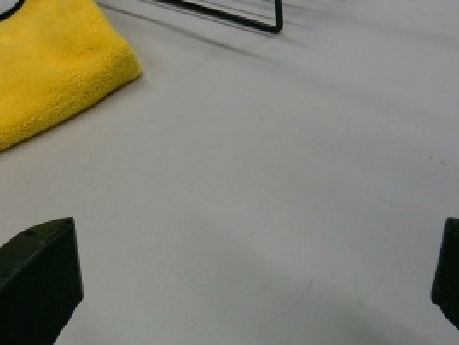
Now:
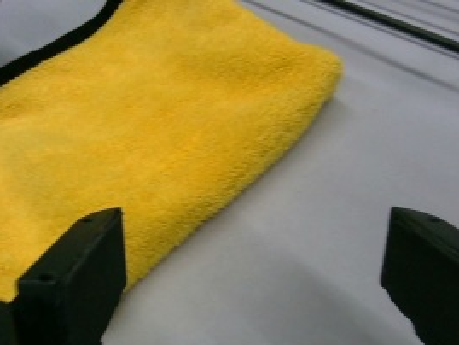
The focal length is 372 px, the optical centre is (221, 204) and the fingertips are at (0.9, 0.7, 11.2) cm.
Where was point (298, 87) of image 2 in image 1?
[93, 64]
